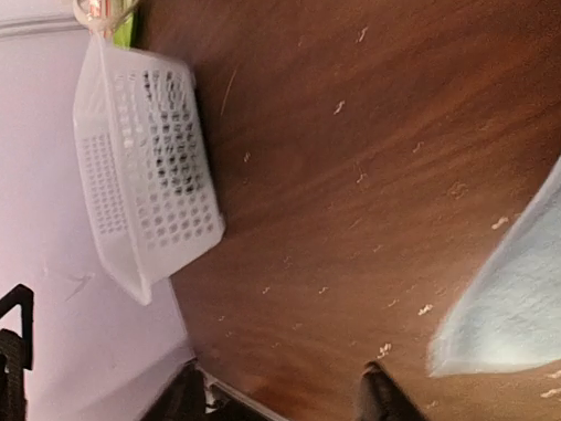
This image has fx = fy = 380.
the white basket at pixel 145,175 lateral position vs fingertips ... Left by 12 centimeters
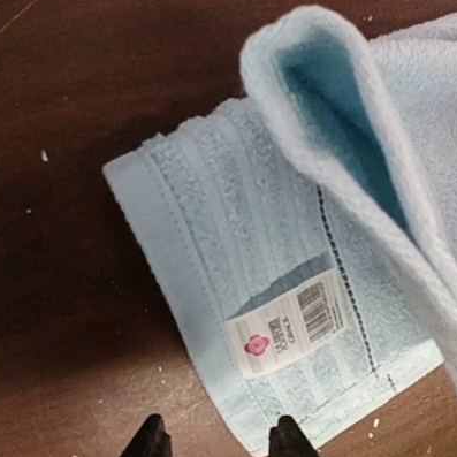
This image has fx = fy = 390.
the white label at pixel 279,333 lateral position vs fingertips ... Right by 2 centimeters
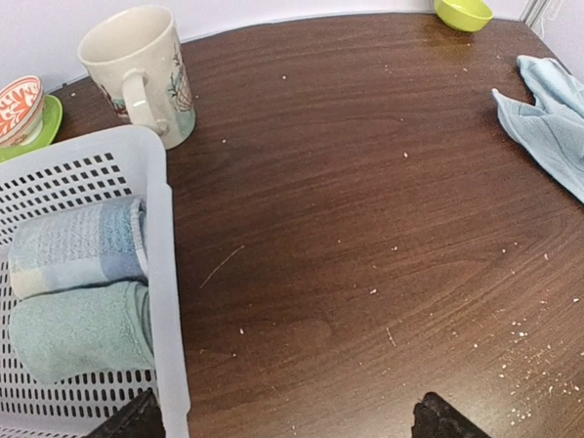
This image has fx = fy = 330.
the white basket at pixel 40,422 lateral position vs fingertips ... Left by 24 centimeters
